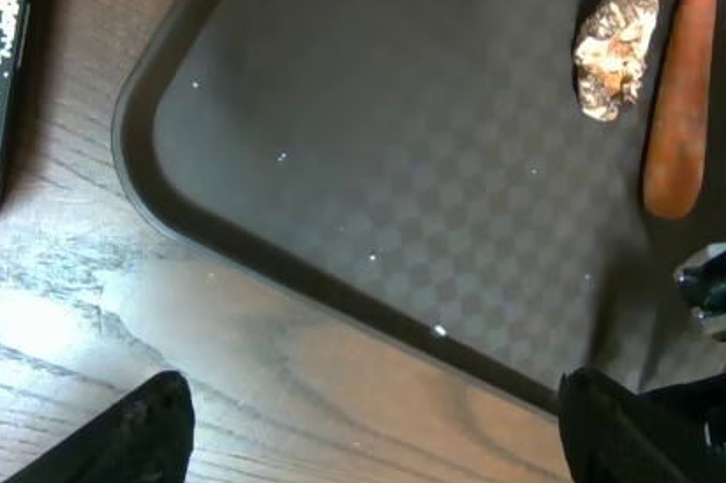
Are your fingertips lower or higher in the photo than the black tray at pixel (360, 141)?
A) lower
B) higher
A
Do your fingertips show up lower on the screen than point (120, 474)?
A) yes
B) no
B
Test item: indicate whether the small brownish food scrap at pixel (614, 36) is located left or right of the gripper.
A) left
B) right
B
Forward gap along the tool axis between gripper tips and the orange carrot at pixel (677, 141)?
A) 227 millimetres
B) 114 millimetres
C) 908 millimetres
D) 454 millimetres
A
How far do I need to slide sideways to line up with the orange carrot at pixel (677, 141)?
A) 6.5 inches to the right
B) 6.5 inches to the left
A
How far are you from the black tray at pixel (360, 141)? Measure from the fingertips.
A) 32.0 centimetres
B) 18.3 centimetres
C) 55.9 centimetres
B
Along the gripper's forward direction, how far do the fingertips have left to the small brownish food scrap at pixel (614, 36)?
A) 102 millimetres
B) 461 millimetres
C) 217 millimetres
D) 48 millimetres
C
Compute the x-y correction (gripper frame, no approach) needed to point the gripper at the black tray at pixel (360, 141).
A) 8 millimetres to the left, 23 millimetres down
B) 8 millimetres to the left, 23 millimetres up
A
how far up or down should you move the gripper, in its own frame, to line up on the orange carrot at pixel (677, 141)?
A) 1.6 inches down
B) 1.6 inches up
A
